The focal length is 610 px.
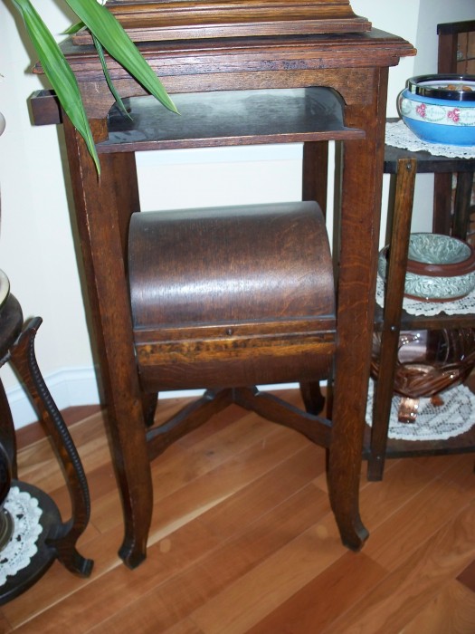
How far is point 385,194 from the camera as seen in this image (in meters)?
1.69

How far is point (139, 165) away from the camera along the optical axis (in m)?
1.58

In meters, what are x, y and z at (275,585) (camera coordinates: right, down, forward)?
(0.08, 0.59, 1.34)

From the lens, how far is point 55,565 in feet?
4.67

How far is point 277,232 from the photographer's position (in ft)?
3.67

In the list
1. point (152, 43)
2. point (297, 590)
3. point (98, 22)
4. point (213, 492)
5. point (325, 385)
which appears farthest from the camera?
point (325, 385)

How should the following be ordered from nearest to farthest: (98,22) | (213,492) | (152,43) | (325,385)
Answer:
(98,22)
(152,43)
(213,492)
(325,385)

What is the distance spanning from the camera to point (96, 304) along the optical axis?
1.08m

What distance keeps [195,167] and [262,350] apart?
2.21ft

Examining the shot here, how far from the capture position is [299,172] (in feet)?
5.36

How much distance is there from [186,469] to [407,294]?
2.47 feet

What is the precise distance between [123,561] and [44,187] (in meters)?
0.94

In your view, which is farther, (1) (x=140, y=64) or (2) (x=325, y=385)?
(2) (x=325, y=385)

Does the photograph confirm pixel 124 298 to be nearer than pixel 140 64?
No

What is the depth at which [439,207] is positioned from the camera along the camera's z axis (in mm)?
1749

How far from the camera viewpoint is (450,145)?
1213mm

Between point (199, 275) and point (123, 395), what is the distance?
272 millimetres

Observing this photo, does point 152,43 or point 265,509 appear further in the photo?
point 265,509

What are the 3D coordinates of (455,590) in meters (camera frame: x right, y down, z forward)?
(0.47, 0.59, 1.31)

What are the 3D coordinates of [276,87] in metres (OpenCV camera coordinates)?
(0.06, -0.34, 0.90)

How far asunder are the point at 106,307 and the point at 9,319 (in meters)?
0.16

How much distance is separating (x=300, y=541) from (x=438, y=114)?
989mm

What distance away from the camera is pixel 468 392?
1782mm
